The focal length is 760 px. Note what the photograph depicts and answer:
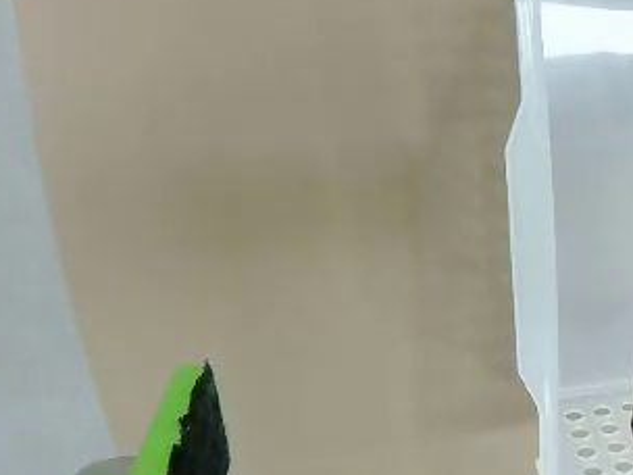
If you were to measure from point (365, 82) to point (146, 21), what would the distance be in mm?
85

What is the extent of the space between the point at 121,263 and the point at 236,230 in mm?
52

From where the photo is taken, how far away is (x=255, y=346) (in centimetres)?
31.2

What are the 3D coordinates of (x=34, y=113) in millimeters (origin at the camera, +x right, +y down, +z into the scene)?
(-115, -47, 288)

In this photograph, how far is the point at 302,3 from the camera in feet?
0.860

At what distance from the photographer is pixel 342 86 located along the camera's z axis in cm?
27.1

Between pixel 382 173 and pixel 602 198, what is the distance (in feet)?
0.283

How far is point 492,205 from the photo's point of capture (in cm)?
28.1

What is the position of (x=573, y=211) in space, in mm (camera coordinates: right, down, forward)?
(99, -9, 279)

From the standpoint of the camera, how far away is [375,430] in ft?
1.051

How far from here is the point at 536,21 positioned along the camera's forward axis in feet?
0.627

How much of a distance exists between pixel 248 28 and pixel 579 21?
121 millimetres

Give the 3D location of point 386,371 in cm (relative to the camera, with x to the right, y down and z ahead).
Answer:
(2.8, 5.6, 31.0)

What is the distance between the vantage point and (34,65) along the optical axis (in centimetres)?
28.1

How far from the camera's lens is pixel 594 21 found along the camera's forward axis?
25.3cm

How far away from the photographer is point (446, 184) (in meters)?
0.280

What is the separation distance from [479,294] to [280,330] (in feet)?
0.269

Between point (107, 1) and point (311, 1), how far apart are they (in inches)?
3.09

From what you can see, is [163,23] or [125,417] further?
[125,417]

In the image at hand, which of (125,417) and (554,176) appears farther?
(125,417)
